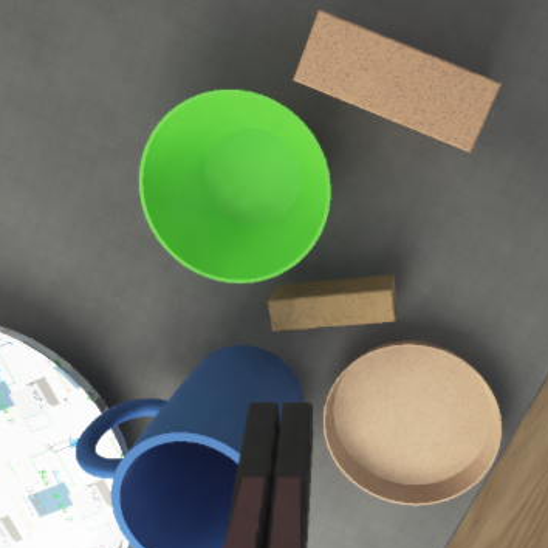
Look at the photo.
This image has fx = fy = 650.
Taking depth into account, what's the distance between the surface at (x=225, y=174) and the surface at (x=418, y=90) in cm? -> Approximately 12.4 cm.
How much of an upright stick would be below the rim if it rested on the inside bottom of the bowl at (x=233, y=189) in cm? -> Approximately 3.8 cm.
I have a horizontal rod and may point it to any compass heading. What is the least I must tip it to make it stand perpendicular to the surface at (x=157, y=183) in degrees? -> Approximately 19°.
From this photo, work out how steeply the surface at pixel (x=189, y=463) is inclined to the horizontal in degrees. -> Approximately 89°.
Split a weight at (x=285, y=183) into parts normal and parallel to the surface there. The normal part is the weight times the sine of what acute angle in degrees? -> Approximately 90°.
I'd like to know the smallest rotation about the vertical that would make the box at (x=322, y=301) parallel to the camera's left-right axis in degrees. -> Approximately 9°.
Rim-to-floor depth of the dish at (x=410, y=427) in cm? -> Approximately 1.3 cm.
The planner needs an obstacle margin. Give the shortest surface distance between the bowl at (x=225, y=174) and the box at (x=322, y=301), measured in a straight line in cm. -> Approximately 2.0 cm.
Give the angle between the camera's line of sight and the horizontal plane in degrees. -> Approximately 69°.
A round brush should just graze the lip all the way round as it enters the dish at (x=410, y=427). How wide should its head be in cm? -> Approximately 9.8 cm.
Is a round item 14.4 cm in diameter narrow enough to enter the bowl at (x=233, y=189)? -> Nope.
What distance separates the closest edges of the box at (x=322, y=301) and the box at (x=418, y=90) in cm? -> Approximately 8.3 cm.
